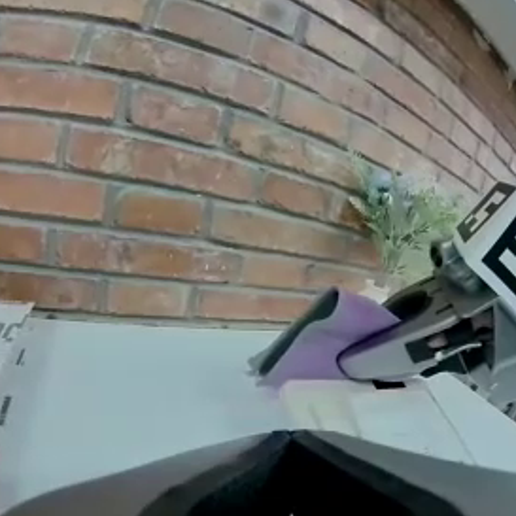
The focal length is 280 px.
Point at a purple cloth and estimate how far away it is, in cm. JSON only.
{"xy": [343, 316], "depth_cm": 21.0}
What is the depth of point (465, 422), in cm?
34.0
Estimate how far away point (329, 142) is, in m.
0.39
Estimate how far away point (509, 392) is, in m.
0.19
